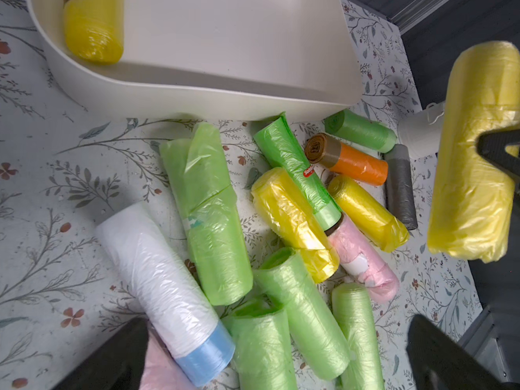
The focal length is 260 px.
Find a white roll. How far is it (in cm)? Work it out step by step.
Position in the image: (165, 289)
Edge pixels: (116, 213), (200, 345)
Span in pixels = √((200 − 116)² + (345 − 213)²) = 156 px
Physical span ≈ 11.6 cm
Depth = focal length × physical span / span in pixels = 260 × 11.6 / 156 = 19.3 cm
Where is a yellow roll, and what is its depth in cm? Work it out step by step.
Position in the image: (472, 194)
Edge pixels: (465, 258), (492, 41)
Span in pixels = √((492 − 465)² + (258 − 41)²) = 219 px
Physical span ≈ 15.2 cm
Depth = focal length × physical span / span in pixels = 260 × 15.2 / 219 = 18.0 cm
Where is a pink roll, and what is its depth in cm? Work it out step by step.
Position in the image: (363, 262)
Edge pixels: (335, 228), (391, 298)
Span in pixels = √((391 − 335)² + (298 − 228)²) = 90 px
Physical span ≈ 12.3 cm
Depth = focal length × physical span / span in pixels = 260 × 12.3 / 90 = 35.5 cm
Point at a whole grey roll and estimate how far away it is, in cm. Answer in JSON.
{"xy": [399, 189], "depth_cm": 46.0}
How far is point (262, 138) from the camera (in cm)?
31.8
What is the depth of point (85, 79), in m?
0.183
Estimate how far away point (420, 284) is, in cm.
48.9
